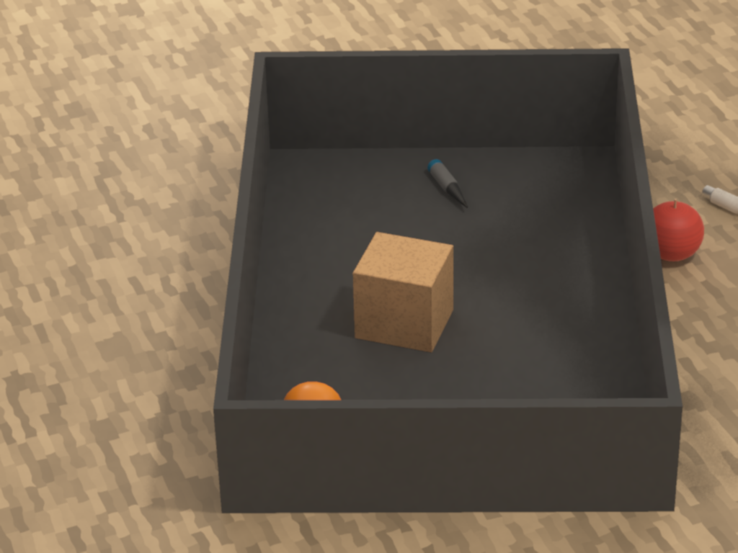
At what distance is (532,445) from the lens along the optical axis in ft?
6.326

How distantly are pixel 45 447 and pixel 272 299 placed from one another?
0.296 meters

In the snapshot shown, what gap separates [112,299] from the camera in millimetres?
2242

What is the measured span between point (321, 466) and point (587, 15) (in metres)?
0.930

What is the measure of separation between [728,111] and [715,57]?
120 millimetres

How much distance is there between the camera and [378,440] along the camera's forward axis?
75.91 inches

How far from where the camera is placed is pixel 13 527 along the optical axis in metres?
1.973

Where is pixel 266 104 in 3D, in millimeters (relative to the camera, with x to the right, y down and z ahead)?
(-110, -185, 2402)

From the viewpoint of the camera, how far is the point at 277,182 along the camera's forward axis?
7.877ft

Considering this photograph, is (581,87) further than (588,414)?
Yes

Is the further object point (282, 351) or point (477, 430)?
point (282, 351)

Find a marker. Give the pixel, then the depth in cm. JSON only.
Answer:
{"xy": [446, 181], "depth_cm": 236.8}

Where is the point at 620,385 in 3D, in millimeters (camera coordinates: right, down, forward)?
(237, 103, 2110)

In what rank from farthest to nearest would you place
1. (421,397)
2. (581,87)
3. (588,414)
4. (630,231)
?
(581,87)
(630,231)
(421,397)
(588,414)

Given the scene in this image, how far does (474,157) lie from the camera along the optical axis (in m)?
2.432

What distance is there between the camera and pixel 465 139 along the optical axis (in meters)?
2.442

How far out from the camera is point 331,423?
1.918 m

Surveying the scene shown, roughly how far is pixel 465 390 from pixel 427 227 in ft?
0.893
